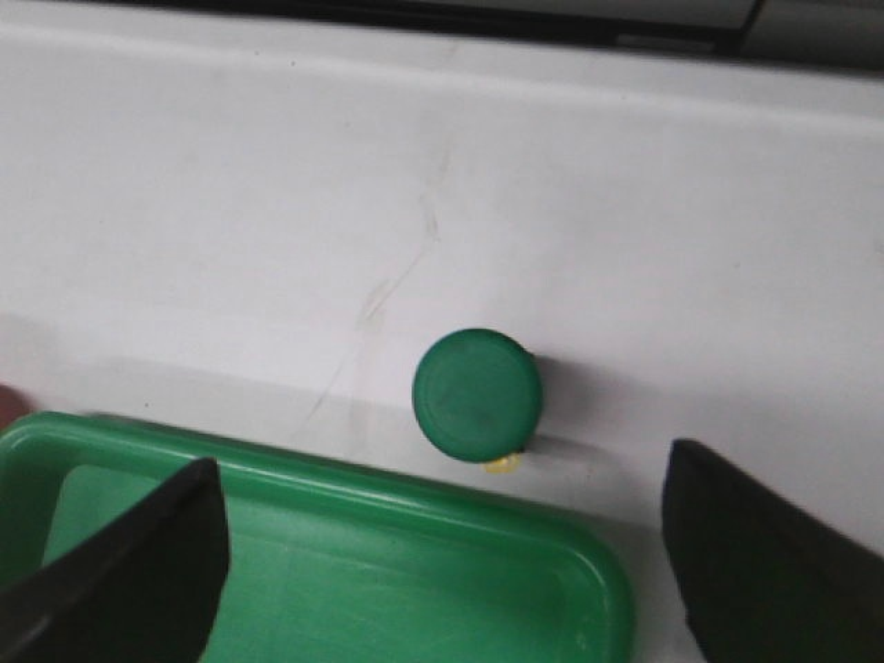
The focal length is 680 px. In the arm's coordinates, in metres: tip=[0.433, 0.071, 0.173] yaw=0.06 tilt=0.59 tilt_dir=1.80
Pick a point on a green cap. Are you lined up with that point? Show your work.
Green cap: at (479, 394)
Going straight down, the gripper lands at: (498, 482)
Error right in the picture ≈ 0.000 m
Error up in the picture ≈ 0.026 m
Picture right, in the arm's axes = (cos(yaw), sin(yaw)) = (cos(0.06), sin(0.06)) = (0.998, 0.060)
Picture up, in the arm's axes = (-sin(yaw), cos(yaw)) = (-0.060, 0.998)
Move = error right × picture right + error up × picture up = 0.000 × (0.998, 0.060) + 0.026 × (-0.060, 0.998) = (-0.002, 0.026) m
Target = tip + move = (0.433, 0.071) + (-0.002, 0.026) = (0.431, 0.097) m
Distance to move = √((-0.002)² + 0.026²) = 0.026 m
Lined up (within 0.02 m)? 0.026 ≥ 0.02, so no
